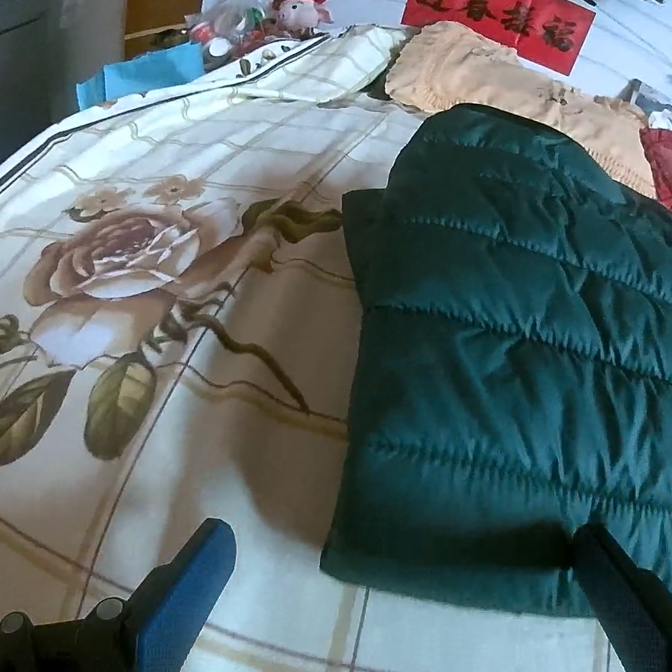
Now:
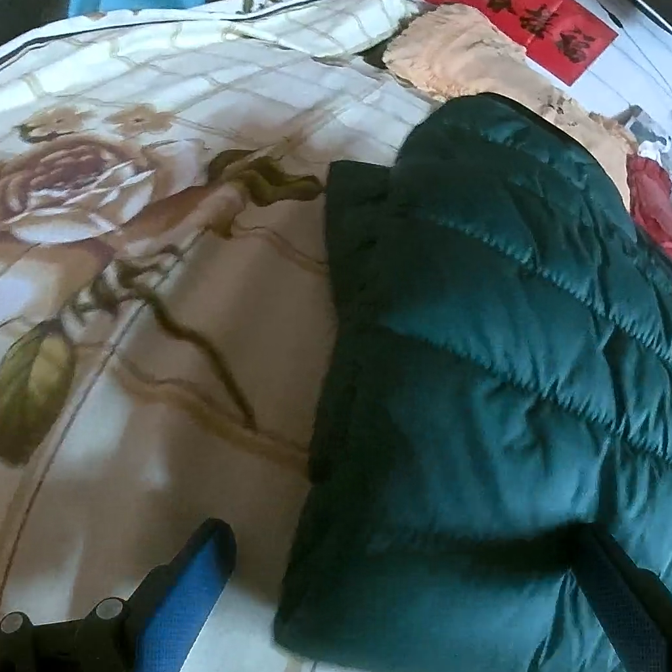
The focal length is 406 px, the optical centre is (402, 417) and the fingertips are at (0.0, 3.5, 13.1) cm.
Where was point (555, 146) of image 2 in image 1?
[526, 136]
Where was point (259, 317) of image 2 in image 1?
[302, 328]
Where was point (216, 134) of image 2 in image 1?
[243, 191]
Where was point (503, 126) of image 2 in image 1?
[472, 131]
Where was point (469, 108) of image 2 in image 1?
[443, 122]
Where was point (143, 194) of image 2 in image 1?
[192, 249]
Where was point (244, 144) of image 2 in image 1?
[270, 194]
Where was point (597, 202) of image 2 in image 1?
[572, 175]
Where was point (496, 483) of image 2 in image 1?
[480, 403]
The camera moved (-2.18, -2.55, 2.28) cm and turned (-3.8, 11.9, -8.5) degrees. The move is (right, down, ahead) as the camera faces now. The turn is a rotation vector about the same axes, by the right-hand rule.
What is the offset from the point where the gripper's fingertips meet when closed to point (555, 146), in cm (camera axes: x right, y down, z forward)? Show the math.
Same point in image 1: (526, 136)
Lens distortion: large, but it mostly cancels out here
With the camera's turn undone = (526, 136) rotated by (3.8, -11.9, 8.5) degrees = (483, 126)
Parallax in x = 483 - 555 = -72 px
Pixels from centre = 483 - 402 = 81 px
Depth = (focal length * move right - pixels from centre * move ahead) / parallax = (406 * (-2.18) - 81 * 2.28) / (-72) = (-885.08 - 184.68) / (-72) = -1069.76 / (-72) = 14.9 cm
Right of the camera: about 7.2 cm
Down from the camera: about -12.7 cm
Offset = (right, down, depth) - fingertips = (7.2, -12.7, 14.9) - (0.0, 3.5, 13.1) = (7.2, -16.2, 1.8) cm
Is that point where the fingertips would close? no
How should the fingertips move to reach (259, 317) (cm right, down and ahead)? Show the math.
Same point in image 1: (302, 328)
Lens distortion: small
With the camera's turn undone = (302, 328) rotated by (3.8, -11.9, 8.5) degrees = (222, 270)
Parallax in y = 270 - 317 = -47 px
Pixels from centre = 270 - 417 = -147 px
Depth = (focal length * move down - pixels from centre * move ahead) / parallax = (406 * (-2.55) - (-147) * 2.28) / (-47) = (-1035.3 - (-335.16)) / (-47) = -700.14 / (-47) = 14.9 cm
Right of the camera: about -5.6 cm
Down from the camera: about -3.9 cm
Offset = (right, down, depth) - fingertips = (-5.6, -3.9, 14.9) - (0.0, 3.5, 13.1) = (-5.6, -7.4, 1.8) cm
Is that point where the fingertips would close? no
